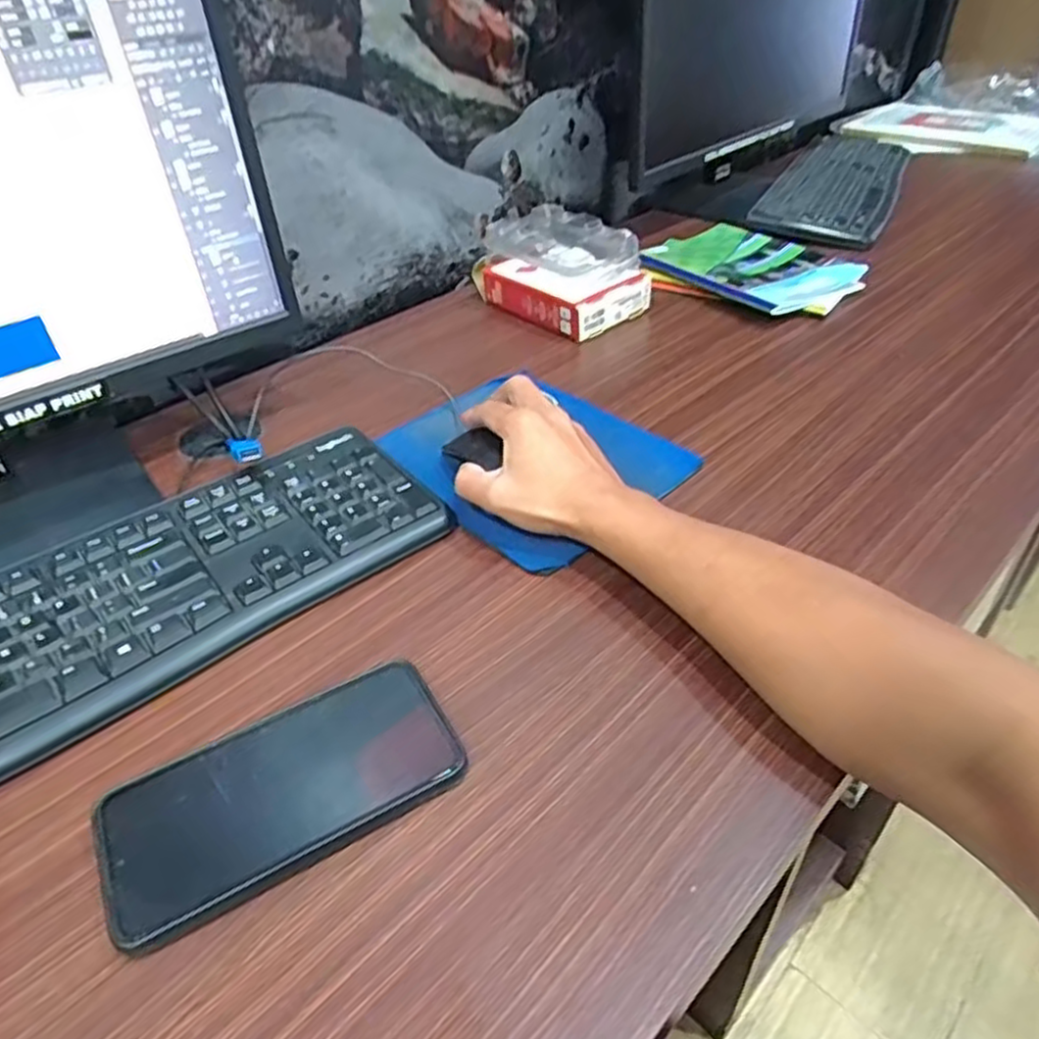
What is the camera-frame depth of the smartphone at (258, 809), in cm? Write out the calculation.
Opposite edges: (100, 888), (446, 716)
Real size parallel to the image plane ≈ 18.4 cm
Size in the image = √((446 - 100)² + (888 - 716)²) = 386 px
Focal length ≈ 720 px
Depth = focal length × real size / size in the image = 720 × 18.4 / 386 = 34.3 cm
